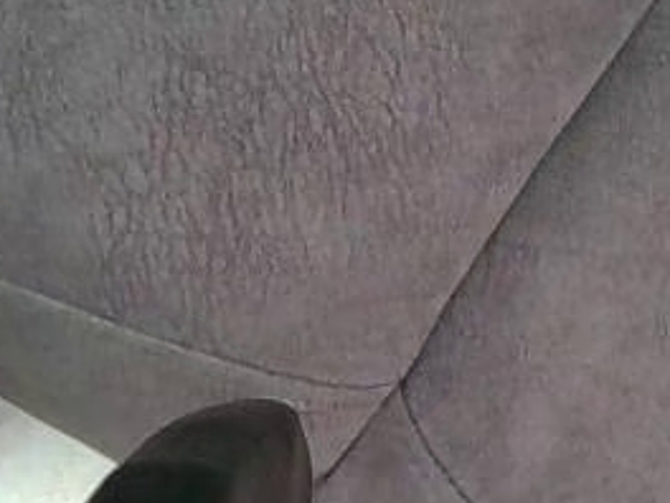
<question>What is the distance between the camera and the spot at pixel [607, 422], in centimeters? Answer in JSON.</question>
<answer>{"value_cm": 25.7}</answer>
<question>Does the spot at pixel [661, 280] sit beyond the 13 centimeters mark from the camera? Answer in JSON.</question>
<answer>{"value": true}</answer>
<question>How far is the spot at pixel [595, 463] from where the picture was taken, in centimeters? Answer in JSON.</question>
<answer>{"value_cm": 26.1}</answer>
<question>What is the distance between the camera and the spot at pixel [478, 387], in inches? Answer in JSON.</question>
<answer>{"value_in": 10.2}</answer>
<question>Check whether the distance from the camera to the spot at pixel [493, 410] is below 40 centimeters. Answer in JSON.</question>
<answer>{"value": true}</answer>
